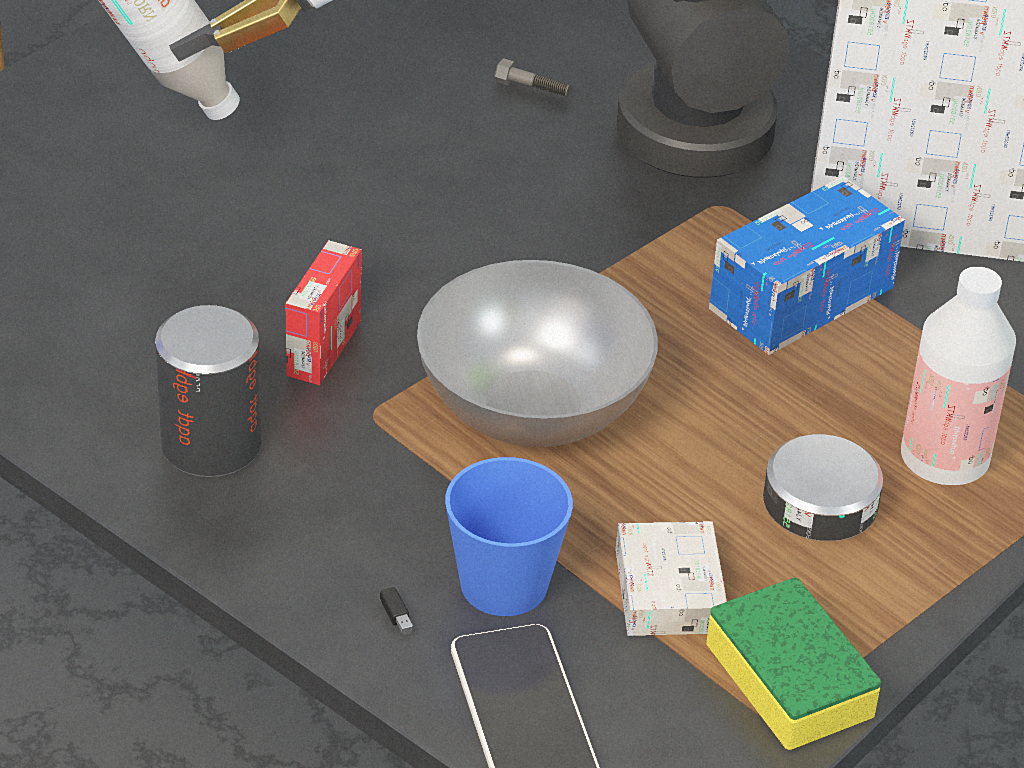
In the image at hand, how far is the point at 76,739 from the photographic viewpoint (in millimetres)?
2699

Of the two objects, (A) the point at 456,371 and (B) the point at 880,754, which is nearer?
(A) the point at 456,371

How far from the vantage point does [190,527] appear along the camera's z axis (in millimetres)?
2028

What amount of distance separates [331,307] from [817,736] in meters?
0.505

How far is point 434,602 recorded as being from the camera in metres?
1.984

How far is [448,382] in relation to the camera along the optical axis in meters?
2.122

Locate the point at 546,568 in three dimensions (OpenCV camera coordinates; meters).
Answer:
(0.024, 0.128, 1.952)

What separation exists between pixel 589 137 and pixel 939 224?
0.314 m

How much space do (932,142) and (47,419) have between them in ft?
2.386

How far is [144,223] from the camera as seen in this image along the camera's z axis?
7.495 feet

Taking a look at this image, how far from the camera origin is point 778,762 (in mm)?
1888

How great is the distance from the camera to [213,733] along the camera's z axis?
271.2 cm

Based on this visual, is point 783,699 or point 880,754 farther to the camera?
point 880,754

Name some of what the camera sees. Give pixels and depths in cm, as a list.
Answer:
- plug (396, 609): 196.2 cm
- box (668, 576): 197.2 cm

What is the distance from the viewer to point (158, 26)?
2.133 metres

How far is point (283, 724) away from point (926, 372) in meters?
0.924

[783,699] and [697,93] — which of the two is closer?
[783,699]

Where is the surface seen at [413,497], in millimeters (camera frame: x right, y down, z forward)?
(-72, 83, 2061)
